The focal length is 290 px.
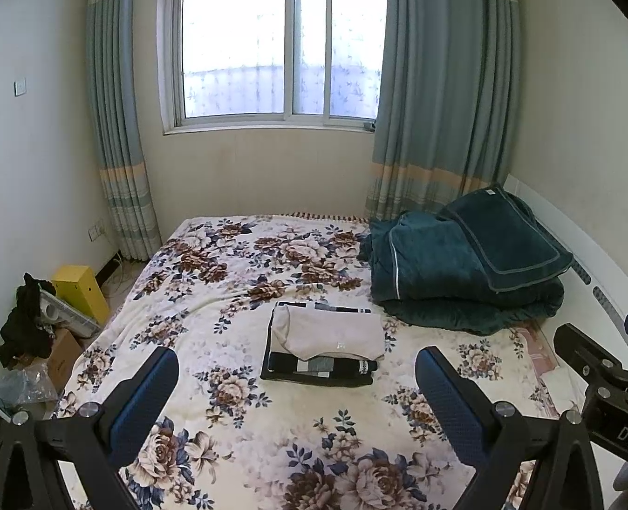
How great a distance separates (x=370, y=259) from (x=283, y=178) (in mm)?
795

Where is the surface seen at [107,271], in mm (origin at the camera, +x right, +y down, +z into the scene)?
(-1577, 114, 1767)

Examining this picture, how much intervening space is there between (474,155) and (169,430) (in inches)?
73.46

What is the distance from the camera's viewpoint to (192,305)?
3.237 feet

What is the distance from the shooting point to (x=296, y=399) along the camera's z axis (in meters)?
0.724

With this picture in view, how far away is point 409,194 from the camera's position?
5.408ft

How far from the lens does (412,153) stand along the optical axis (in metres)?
1.490

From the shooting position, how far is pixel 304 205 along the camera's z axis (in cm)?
178.3

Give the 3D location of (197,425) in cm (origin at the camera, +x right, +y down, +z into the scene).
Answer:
(-30.5, 45.5, 61.6)

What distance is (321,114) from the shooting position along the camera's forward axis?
1.604m

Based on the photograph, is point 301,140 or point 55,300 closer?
point 55,300

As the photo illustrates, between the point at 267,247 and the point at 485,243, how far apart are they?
941 millimetres

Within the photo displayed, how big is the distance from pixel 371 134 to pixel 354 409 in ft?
4.596

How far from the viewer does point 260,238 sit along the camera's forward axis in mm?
1367

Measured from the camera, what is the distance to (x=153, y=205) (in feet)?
5.978

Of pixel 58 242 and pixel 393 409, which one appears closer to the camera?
pixel 393 409

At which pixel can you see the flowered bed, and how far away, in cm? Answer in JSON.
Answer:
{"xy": [220, 418], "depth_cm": 64.2}

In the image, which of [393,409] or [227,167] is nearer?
[393,409]
